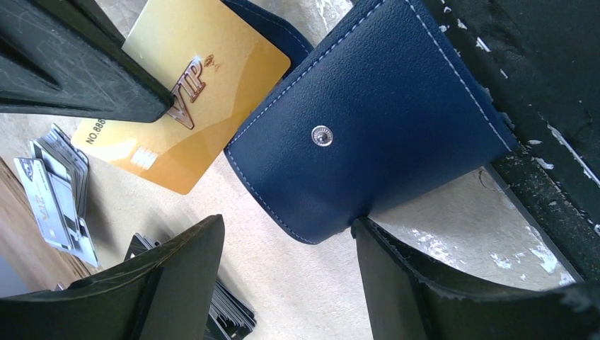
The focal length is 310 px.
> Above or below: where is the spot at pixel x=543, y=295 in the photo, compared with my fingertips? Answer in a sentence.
In the photo, the spot at pixel x=543, y=295 is below the fingertips.
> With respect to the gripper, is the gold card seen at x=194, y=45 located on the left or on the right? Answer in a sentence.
To grasp the gold card seen at x=194, y=45, the jaws have to slide left.
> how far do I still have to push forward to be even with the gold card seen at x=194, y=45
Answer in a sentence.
To be level with the gold card seen at x=194, y=45, the gripper must still advance 2.8 cm.
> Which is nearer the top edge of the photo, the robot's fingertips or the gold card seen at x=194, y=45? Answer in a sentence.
The gold card seen at x=194, y=45 is closer to the top edge than the robot's fingertips.
